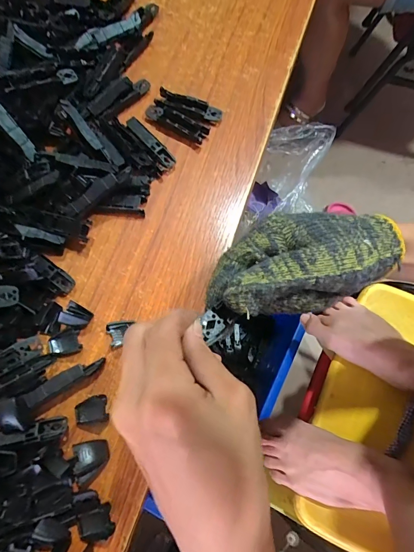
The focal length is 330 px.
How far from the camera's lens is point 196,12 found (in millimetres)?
371

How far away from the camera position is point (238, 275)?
0.683 feet

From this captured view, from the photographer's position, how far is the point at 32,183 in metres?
0.26

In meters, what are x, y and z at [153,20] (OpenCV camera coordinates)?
(-0.060, -0.282, 0.365)

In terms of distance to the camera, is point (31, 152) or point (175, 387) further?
point (31, 152)

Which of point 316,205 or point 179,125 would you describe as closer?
point 179,125

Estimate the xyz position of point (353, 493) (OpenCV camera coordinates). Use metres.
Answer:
(0.169, 0.251, 0.381)

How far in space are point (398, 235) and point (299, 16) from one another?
1.003 ft

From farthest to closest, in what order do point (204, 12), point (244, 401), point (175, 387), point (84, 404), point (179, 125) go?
point (204, 12) > point (179, 125) > point (84, 404) > point (244, 401) > point (175, 387)

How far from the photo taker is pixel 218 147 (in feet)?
1.03

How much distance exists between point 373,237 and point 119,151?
0.22 metres

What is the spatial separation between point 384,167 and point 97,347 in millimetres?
1080

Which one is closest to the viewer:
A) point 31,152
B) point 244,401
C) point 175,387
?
point 175,387

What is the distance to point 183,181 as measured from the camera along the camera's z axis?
304 mm

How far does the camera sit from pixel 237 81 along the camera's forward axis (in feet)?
1.11

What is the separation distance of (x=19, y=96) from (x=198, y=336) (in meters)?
0.27

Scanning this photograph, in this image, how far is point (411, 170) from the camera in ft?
3.42

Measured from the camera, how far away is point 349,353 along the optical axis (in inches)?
17.38

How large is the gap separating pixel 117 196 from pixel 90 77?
130 mm

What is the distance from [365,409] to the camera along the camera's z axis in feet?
1.44

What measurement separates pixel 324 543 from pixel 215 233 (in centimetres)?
39.4

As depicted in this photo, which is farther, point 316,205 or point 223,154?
point 316,205

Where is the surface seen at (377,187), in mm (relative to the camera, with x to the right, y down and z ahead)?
(525, -272, 1018)
